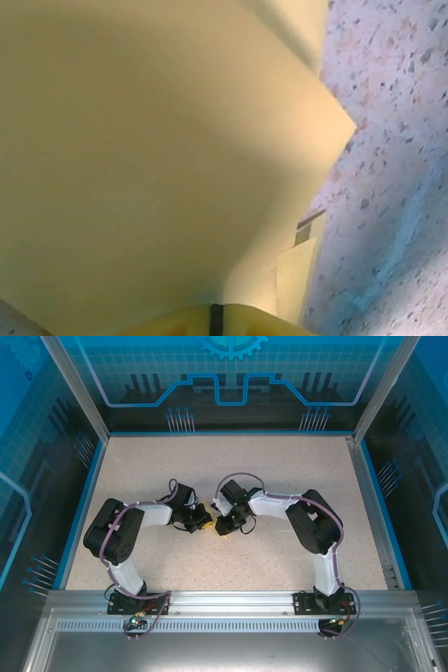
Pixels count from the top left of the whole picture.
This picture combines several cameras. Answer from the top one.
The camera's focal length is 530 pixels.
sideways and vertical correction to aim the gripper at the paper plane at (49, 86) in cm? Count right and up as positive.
[-1.7, 5.3]
